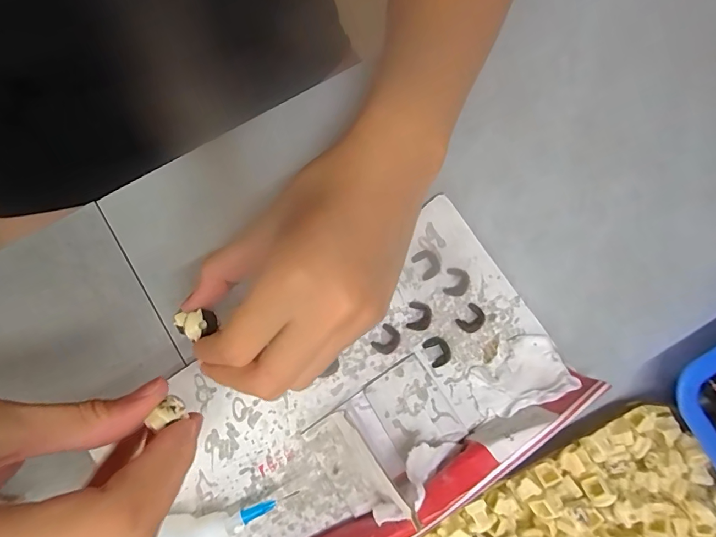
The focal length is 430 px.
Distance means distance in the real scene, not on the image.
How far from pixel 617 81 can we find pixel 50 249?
360mm

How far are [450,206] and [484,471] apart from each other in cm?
14.3

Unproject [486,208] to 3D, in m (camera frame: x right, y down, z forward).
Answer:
(0.076, -0.035, 0.268)

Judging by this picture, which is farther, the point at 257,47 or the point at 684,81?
the point at 257,47

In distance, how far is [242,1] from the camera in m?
0.385

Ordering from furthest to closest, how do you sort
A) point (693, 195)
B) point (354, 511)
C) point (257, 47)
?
point (257, 47), point (693, 195), point (354, 511)

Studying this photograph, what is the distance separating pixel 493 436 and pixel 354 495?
0.257 ft

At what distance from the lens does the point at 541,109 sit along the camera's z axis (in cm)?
28.8

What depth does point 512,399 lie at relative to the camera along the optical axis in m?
0.241

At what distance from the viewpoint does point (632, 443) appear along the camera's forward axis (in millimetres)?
240

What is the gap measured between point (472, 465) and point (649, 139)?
0.753ft

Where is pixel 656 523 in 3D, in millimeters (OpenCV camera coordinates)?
(152, 131, 230)

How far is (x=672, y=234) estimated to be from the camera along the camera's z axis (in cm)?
27.9

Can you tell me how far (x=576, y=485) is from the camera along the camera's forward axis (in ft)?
0.760

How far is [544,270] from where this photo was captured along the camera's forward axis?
0.872ft

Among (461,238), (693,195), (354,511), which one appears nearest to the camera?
(354,511)

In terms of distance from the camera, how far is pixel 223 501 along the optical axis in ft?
0.723

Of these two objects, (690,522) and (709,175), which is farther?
(709,175)

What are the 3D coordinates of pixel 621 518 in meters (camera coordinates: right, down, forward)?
(0.132, 0.126, 0.225)

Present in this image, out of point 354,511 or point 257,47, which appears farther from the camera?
point 257,47

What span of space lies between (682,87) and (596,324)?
0.540ft

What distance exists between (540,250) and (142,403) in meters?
0.228

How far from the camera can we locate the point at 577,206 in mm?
278
